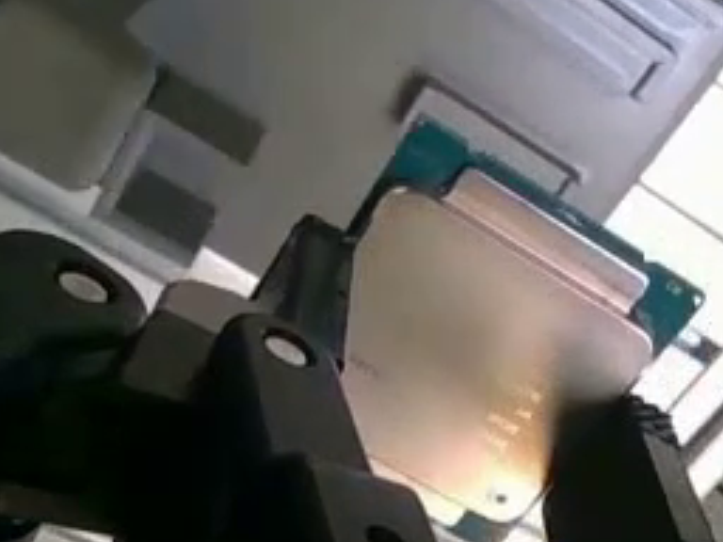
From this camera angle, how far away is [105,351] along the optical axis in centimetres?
10.6

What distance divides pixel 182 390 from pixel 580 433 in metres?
0.066

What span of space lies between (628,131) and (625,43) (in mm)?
30

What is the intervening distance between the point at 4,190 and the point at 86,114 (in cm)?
17.8

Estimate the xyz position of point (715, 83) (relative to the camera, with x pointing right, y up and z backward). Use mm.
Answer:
(111, 58, -351)

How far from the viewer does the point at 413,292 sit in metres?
0.143

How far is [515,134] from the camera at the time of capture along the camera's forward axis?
353 mm

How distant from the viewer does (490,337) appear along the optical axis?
145 millimetres

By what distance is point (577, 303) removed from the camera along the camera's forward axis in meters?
0.142

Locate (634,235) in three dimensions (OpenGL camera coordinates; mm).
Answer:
(92, 12, -373)

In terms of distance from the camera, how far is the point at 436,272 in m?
0.142

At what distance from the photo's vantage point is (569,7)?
32.8cm

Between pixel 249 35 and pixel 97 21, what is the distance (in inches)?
5.13

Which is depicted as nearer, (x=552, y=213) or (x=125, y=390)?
(x=125, y=390)

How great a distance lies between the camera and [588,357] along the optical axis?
145 millimetres

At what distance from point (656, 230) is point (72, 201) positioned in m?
0.194

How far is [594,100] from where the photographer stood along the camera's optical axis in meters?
0.347

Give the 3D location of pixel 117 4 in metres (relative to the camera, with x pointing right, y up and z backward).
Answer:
(-0.049, 0.053, -0.235)

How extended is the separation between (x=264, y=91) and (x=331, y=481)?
10.88 inches
